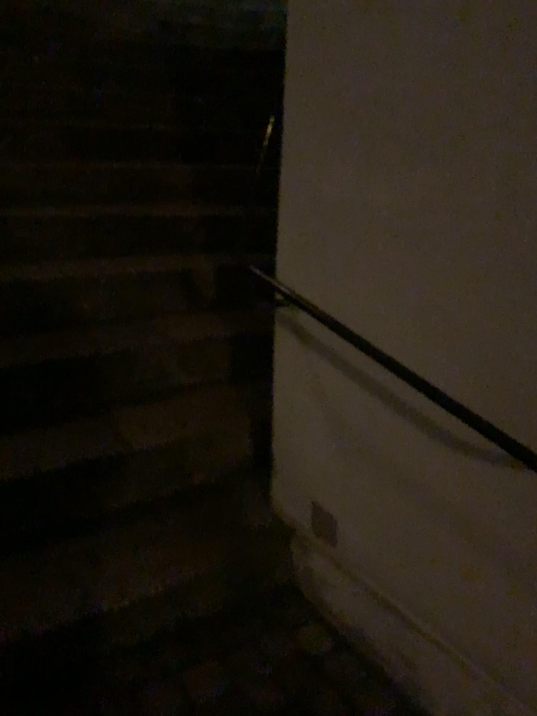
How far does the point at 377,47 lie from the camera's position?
1.16 meters

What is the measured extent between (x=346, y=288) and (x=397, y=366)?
31cm

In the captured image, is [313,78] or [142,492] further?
[142,492]

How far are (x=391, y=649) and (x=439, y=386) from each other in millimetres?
664

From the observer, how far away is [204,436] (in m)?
1.88

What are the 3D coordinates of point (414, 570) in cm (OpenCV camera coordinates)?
(32, 48, 132)

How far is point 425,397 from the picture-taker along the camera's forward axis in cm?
107

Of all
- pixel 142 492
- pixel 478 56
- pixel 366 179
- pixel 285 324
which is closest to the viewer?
pixel 478 56

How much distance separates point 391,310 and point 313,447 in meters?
0.46

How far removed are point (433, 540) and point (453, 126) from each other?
0.81 m

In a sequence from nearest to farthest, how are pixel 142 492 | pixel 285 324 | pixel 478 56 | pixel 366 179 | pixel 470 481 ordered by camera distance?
pixel 478 56 → pixel 470 481 → pixel 366 179 → pixel 285 324 → pixel 142 492

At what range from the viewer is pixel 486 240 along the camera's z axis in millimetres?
1040

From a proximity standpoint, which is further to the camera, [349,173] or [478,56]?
[349,173]

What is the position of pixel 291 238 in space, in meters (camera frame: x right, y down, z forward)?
(0.06, -0.28, 1.48)

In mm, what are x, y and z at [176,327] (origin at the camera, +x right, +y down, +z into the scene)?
(-333, -84, 2203)

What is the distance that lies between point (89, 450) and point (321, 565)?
2.38 feet

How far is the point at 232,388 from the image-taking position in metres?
2.15

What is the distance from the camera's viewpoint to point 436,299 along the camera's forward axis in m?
1.15

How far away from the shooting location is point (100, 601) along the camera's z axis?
1.42 metres

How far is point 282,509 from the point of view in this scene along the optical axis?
1.71 metres

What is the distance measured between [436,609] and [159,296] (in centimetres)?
150

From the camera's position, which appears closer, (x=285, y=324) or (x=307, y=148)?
(x=307, y=148)

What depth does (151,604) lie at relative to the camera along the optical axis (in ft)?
4.79
